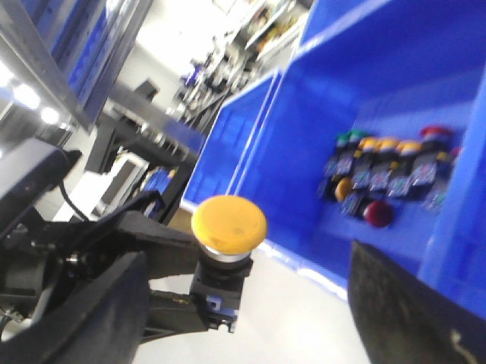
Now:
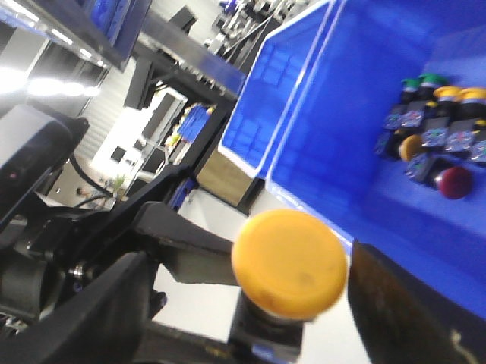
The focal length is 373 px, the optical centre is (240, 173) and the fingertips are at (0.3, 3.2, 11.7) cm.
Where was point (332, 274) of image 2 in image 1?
[255, 228]
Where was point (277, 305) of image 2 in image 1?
[220, 245]
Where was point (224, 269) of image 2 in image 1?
[186, 258]
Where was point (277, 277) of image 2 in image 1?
[220, 230]
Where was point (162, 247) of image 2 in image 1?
[138, 242]
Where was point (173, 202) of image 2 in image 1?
[146, 214]
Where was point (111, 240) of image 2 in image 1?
[94, 239]
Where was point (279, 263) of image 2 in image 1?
[220, 222]
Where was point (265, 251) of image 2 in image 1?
[210, 215]
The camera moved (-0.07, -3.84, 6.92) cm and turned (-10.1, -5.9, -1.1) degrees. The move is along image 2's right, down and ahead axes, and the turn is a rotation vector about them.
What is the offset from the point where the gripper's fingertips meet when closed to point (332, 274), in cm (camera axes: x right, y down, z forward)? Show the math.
Same point in image 1: (255, 228)
Lens distortion: small
With the camera's turn undone = (255, 228) rotated by (10.1, 5.9, 1.1) degrees = (293, 163)
Disparity in y = 163 − 274 = -111 px
Pixels from centre = 163 − 173 = -10 px
Depth = (focal length × move down − pixels from centre × move ahead) / disparity = (373 × (-3.84) − (-10) × 6.92) / (-111) = (-1432.32 − (-69.2)) / (-111) = -1363.12 / (-111) = 12.3 cm
Right of the camera = (x − centre x) × depth / focal length = (332 − 240) × 12.3 / 373 = 3.0 cm
Down from the camera = (y − centre y) × depth / focal length = (274 − 173) × 12.3 / 373 = 3.3 cm
Offset = (right, down, depth) − fingertips = (3.0, 3.3, 12.3) − (0.3, 3.2, 11.7) = (2.7, 0.1, 0.6) cm
Is that point where the fingertips would close? maybe
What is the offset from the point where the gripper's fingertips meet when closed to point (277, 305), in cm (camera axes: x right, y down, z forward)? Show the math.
Same point in image 1: (220, 245)
Lens distortion: small
With the camera's turn undone = (220, 245) rotated by (10.1, 5.9, 1.1) degrees = (258, 178)
Disparity in y = 178 − 305 = -127 px
Pixels from centre = 178 − 173 = 5 px
Depth = (focal length × move down − pixels from centre × move ahead) / disparity = (373 × (-3.84) − 5 × 6.92) / (-127) = (-1432.32 − 34.6) / (-127) = -1466.92 / (-127) = 11.6 cm
Right of the camera = (x − centre x) × depth / focal length = (277 − 240) × 11.6 / 373 = 1.2 cm
Down from the camera = (y − centre y) × depth / focal length = (305 − 173) × 11.6 / 373 = 4.1 cm
Offset = (right, down, depth) − fingertips = (1.2, 4.1, 11.6) − (0.3, 3.2, 11.7) = (0.9, 0.9, -0.1) cm
Is that point where the fingertips would close? yes
